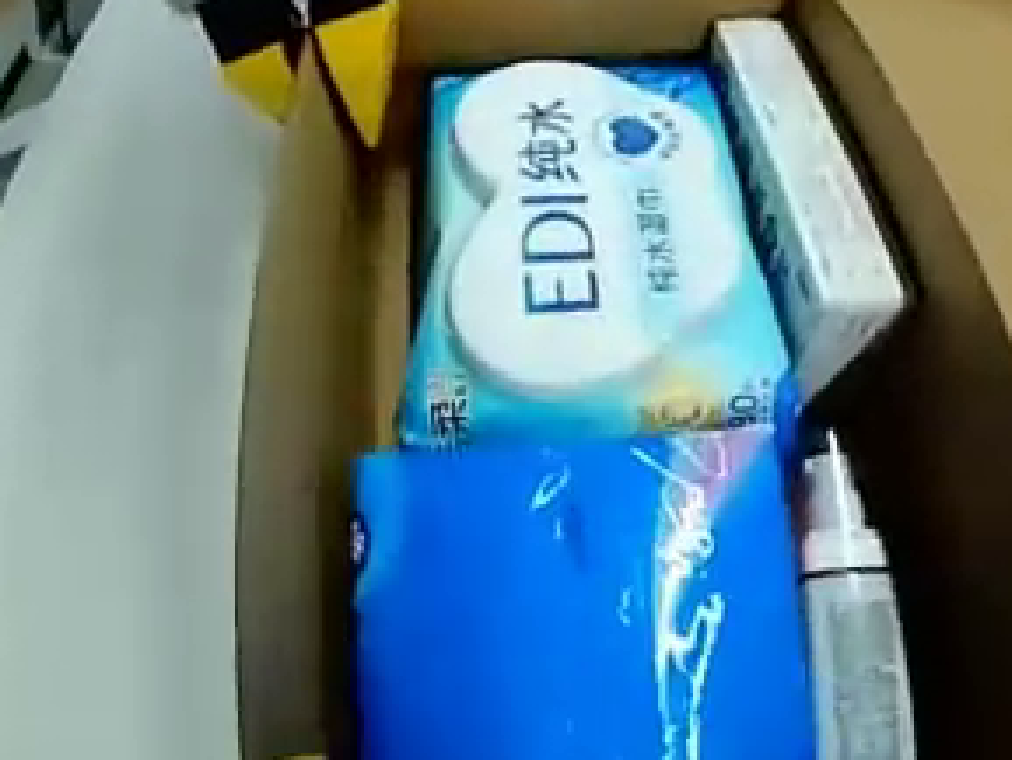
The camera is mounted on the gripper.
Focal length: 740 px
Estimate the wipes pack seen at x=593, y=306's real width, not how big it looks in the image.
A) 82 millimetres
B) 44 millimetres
A) 82 millimetres

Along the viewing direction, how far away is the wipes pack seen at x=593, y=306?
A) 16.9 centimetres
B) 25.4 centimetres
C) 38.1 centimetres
A) 16.9 centimetres

